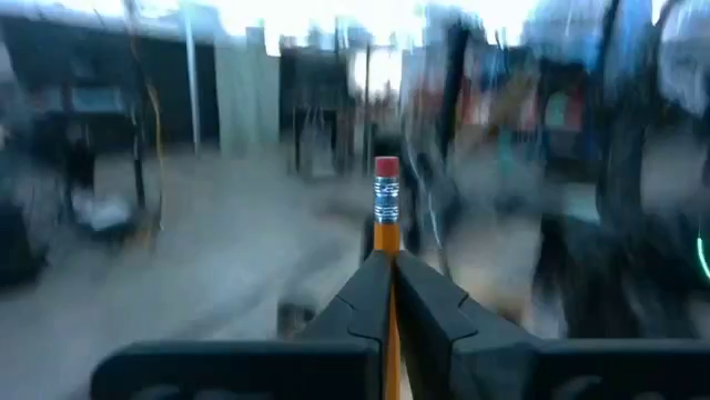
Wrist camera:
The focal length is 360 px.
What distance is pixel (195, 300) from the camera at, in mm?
The depth is 1967 millimeters.
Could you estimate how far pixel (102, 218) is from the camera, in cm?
264.2 centimeters from the camera.
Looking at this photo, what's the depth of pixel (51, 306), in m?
Somewhere near 1.864 meters.
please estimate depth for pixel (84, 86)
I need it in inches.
118.3 inches, roughly.
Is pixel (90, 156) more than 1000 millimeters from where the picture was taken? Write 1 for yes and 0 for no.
1
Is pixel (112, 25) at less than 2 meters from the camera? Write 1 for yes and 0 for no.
0
